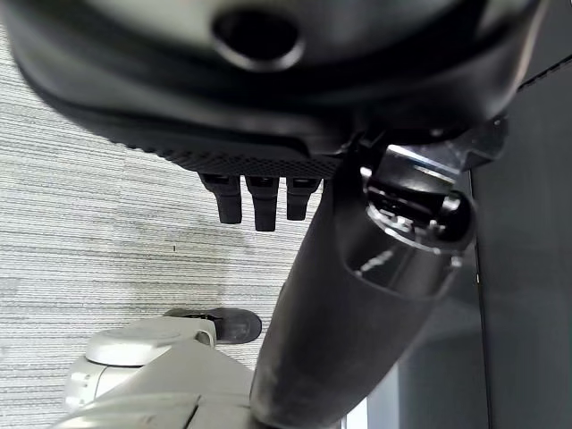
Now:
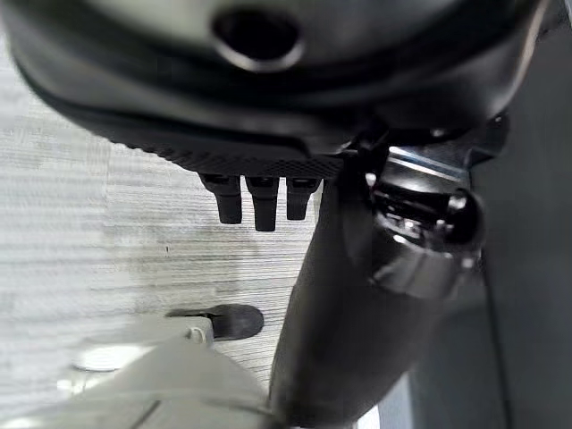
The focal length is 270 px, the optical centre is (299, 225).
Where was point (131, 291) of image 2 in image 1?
[135, 287]
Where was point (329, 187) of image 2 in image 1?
on the gripper
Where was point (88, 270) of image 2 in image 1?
[94, 262]
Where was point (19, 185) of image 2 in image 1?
[35, 173]
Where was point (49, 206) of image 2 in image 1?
[63, 196]
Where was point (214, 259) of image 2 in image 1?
[219, 262]
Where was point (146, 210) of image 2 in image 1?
[157, 208]
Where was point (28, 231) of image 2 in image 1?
[39, 218]
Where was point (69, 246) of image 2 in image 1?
[78, 237]
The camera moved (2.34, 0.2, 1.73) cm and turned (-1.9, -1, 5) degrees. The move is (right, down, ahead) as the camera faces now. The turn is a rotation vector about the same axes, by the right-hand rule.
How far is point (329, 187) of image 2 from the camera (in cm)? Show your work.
Same point in image 1: it moves with the camera, so can't triangulate
Depth by eye ≈ 7.7 cm
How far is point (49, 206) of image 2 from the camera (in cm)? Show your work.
Same point in image 1: (63, 196)
Lens distortion: small
Corrected for the turn = (63, 196) rotated by (1.9, 1, -5) degrees = (69, 208)
Disparity in x = 69 − 49 = 20 px
Pixels from centre = 69 − 299 = -230 px
Depth = (focal length × move right − pixels from centre × move ahead) / disparity = (270 × 2.34 − (-230) × 1.73) / 20 = (631.8 − (-397.9)) / 20 = 1029.7 / 20 = 51.5 cm
